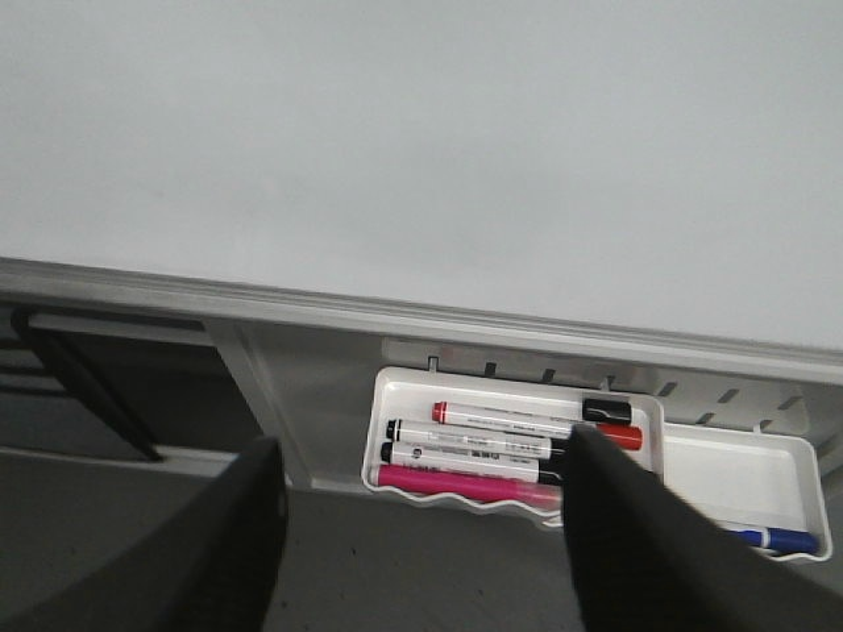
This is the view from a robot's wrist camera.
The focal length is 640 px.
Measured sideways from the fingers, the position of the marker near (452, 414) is 0.021 m to the right.
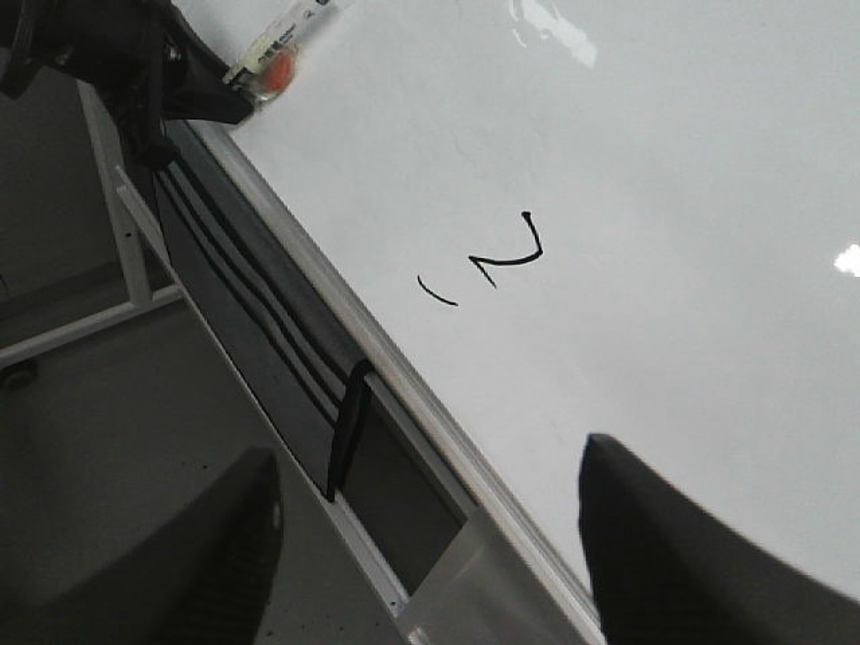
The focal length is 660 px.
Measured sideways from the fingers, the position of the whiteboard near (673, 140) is 0.111 m to the right.
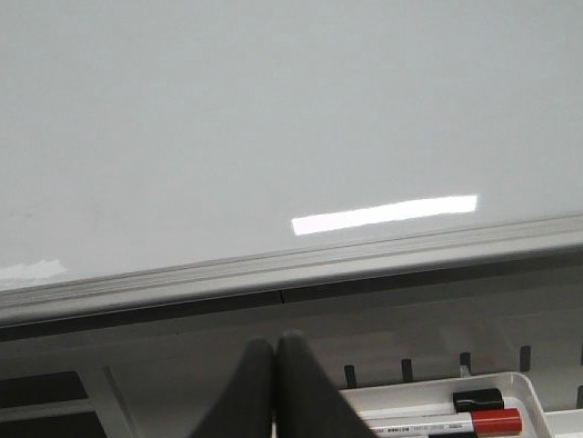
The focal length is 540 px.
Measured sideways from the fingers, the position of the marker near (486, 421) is 0.139 m to the right.
